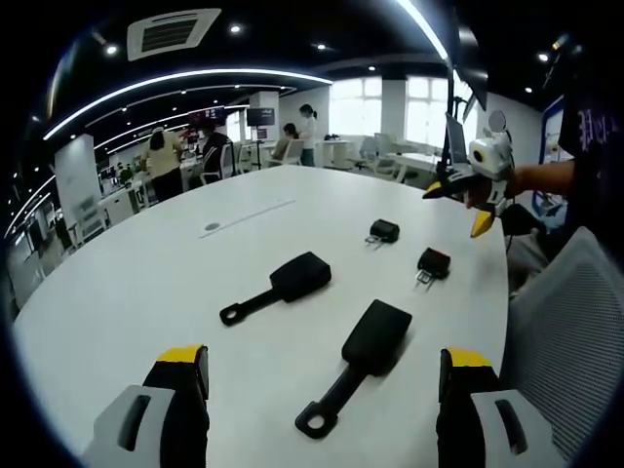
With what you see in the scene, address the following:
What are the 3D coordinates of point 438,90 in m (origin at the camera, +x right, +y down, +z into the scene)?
(2.553, -3.471, 2.942)

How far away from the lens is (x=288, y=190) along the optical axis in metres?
0.691

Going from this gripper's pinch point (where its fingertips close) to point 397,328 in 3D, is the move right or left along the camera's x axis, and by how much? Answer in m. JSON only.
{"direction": "right", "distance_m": 0.074}

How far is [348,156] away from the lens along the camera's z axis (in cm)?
459.2

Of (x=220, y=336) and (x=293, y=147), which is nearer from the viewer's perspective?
(x=220, y=336)

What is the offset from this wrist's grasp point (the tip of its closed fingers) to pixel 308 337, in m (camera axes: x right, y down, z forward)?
(-0.018, 0.043, 0.104)

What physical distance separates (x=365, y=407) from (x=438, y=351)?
0.106 meters

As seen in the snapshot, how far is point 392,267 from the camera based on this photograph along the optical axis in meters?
0.321

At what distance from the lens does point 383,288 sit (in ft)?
0.930

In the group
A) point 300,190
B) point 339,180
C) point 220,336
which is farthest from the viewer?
point 339,180

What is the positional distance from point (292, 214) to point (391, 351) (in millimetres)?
407

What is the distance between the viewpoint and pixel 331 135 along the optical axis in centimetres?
481.8

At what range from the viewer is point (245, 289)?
0.286 m

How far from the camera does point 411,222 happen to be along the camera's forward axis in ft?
1.524

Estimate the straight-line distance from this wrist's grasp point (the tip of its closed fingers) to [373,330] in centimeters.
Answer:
9.4

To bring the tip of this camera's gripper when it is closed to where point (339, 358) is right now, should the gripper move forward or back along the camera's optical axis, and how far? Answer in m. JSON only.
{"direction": "forward", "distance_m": 0.081}

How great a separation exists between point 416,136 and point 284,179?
14.143 ft

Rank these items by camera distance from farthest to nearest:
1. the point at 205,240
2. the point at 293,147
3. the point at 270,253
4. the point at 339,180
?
the point at 293,147, the point at 339,180, the point at 205,240, the point at 270,253

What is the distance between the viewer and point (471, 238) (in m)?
0.399

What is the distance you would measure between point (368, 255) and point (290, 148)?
9.827 feet

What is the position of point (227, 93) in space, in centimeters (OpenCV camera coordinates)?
(-287.6, -478.6, 448.6)

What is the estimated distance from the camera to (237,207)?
1.875 feet

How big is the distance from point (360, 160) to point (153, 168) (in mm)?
3900

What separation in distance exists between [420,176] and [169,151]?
3020 millimetres

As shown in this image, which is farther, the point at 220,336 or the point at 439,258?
the point at 439,258

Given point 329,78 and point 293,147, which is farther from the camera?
point 329,78

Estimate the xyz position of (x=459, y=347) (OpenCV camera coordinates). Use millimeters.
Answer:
(167, 119, 187)
